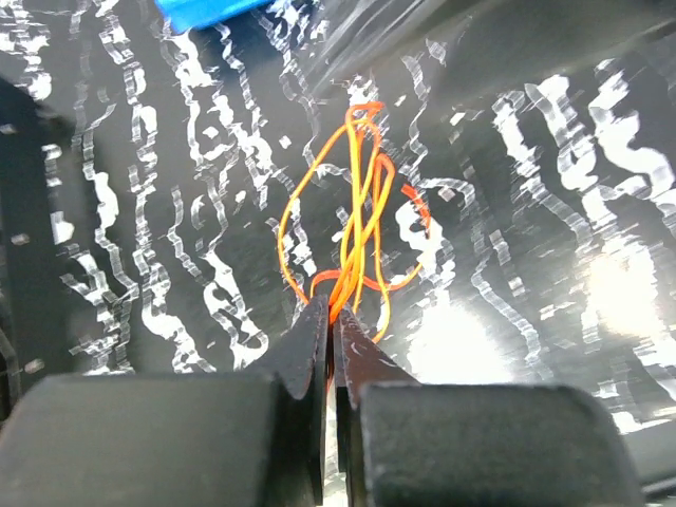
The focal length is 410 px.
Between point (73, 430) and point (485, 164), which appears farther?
point (485, 164)

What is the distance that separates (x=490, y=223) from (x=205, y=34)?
1.023ft

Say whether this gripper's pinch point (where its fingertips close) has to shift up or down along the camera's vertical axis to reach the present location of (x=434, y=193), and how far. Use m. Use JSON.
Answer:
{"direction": "up", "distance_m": 0.070}

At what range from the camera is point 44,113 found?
0.388 meters

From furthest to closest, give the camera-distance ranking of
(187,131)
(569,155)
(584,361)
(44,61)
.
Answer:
1. (44,61)
2. (187,131)
3. (569,155)
4. (584,361)

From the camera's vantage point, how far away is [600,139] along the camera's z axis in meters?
0.318

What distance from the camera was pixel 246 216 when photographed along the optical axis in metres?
0.342

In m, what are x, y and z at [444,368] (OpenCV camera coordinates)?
(0.076, 0.081, 0.300)

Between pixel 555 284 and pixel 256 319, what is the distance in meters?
0.227

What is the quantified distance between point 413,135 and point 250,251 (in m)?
0.164

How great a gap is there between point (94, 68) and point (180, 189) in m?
0.163

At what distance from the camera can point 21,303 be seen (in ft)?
0.937

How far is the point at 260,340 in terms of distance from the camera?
1.052 feet

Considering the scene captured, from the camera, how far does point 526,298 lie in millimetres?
302

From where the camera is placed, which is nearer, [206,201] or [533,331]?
[533,331]

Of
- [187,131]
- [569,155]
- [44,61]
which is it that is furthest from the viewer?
[44,61]

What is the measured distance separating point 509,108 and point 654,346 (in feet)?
0.679

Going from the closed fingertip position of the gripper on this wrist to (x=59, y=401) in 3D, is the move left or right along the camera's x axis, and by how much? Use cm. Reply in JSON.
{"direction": "left", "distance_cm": 2.0}

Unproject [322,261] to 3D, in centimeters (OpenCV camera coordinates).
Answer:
(-1.3, 0.3, 32.7)

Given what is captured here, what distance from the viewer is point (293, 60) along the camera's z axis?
367 millimetres

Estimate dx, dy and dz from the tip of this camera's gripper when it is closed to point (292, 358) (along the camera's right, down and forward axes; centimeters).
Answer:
(-0.8, 0.3, -6.0)

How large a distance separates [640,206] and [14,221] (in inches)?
18.36

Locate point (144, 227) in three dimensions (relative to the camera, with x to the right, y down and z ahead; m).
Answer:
(-0.168, -0.026, 0.352)

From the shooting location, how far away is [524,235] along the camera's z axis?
31.1 centimetres

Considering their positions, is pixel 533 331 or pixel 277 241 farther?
pixel 277 241

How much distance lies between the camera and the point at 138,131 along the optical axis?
372mm

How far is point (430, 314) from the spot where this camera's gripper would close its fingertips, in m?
0.175
